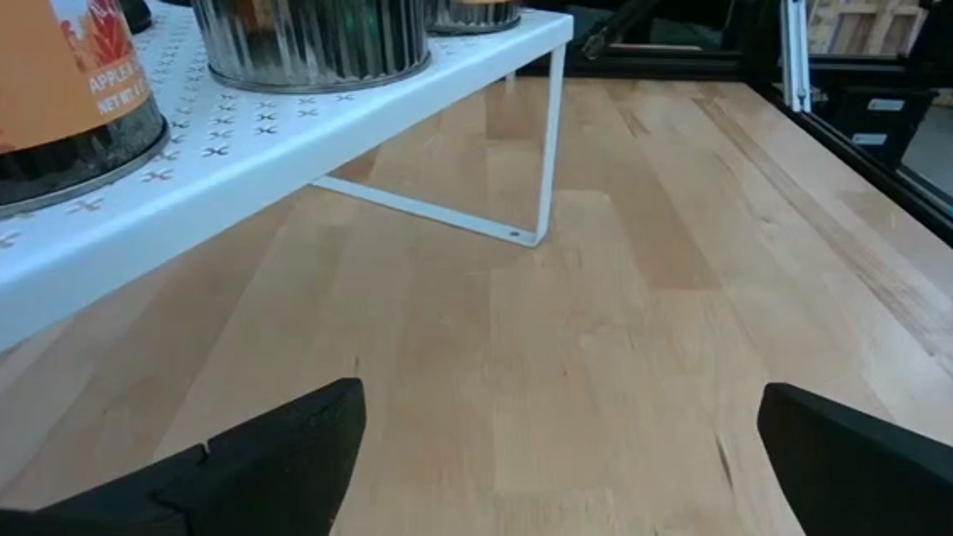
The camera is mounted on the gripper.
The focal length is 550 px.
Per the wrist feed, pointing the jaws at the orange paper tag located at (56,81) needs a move up.
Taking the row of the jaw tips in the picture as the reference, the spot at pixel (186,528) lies below it.
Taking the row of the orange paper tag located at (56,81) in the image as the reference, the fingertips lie below it.
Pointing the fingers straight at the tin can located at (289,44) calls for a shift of 76 millimeters left and 74 millimeters up.
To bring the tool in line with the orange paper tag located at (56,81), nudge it left.
